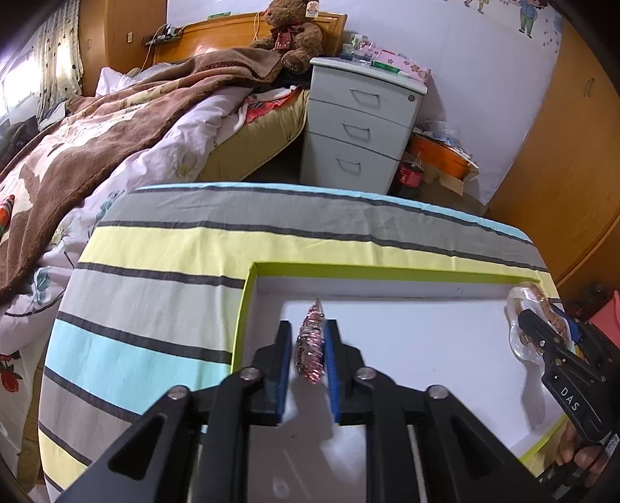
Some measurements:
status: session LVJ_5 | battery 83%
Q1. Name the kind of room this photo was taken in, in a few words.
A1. A bedroom

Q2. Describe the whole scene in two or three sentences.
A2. A black gripper holds a shiny, pinkish, ridged object above a white tray with a green rim, which rests on a striped cloth. At the right, another black device marked DAS is near a clear, rounded plastic item, with part of a hand below it. Behind the table are an unmade bed, a teddy bear, a drawer unit and wooden cupboards.

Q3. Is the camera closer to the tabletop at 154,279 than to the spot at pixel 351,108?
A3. Yes.

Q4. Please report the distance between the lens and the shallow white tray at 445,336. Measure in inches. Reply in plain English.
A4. About 5.8 inches.

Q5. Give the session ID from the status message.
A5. LVJ_5

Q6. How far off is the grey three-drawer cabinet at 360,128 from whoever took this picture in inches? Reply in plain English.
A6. The camera is 28.7 inches from the grey three-drawer cabinet at 360,128.

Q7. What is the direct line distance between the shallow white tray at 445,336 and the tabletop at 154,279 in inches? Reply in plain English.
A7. About 8.5 inches, straight-line.

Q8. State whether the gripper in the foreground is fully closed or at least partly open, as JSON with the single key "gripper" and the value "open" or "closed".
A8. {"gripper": "open"}

